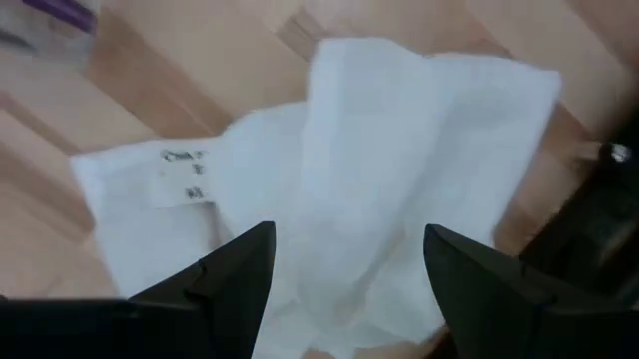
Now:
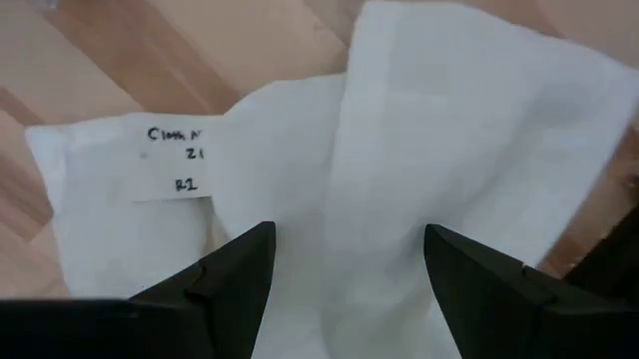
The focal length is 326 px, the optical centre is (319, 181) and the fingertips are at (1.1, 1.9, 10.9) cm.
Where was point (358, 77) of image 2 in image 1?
[317, 105]
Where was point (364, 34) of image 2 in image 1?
[320, 73]
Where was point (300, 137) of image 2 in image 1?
[277, 150]
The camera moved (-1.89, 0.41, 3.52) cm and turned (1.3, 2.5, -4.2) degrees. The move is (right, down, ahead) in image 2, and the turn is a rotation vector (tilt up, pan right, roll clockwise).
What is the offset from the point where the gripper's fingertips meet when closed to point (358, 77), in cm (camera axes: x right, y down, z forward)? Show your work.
Same point in image 1: (317, 105)
Lens distortion: small
Corrected for the turn = (317, 105) rotated by (-1.3, -2.5, 4.2) degrees = (308, 112)
Shift in x = 308 - 358 = -50 px
Pixels from centre = 308 - 319 = -11 px
Depth = (focal length * move right - pixels from centre * move ahead) / shift = (326 * (-1.89) - (-11) * 3.52) / (-50) = (-616.14 - (-38.72)) / (-50) = -577.42 / (-50) = 11.5 cm
Right of the camera = (x - centre x) * depth / focal length = (358 - 319) * 11.5 / 326 = 1.4 cm
Down from the camera = (y - centre y) * depth / focal length = (77 - 181) * 11.5 / 326 = -3.7 cm
From the fingertips = (right, down, depth) - fingertips = (1.4, -3.7, 11.5) - (1.1, 1.9, 10.9) = (0.3, -5.6, 0.6) cm
Between the fingers? no
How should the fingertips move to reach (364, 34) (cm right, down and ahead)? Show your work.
Same point in image 1: (320, 73)
Lens distortion: small
Corrected for the turn = (320, 73) rotated by (-1.3, -2.5, 4.2) degrees = (313, 81)
Shift in x = 313 - 364 = -51 px
Pixels from centre = 313 - 319 = -6 px
Depth = (focal length * move right - pixels from centre * move ahead) / shift = (326 * (-1.89) - (-6) * 3.52) / (-51) = (-616.14 - (-21.12)) / (-51) = -595.02 / (-51) = 11.7 cm
Right of the camera = (x - centre x) * depth / focal length = (364 - 319) * 11.7 / 326 = 1.6 cm
Down from the camera = (y - centre y) * depth / focal length = (34 - 181) * 11.7 / 326 = -5.3 cm
From the fingertips = (right, down, depth) - fingertips = (1.6, -5.3, 11.7) - (1.1, 1.9, 10.9) = (0.5, -7.2, 0.8) cm
Between the fingers? no
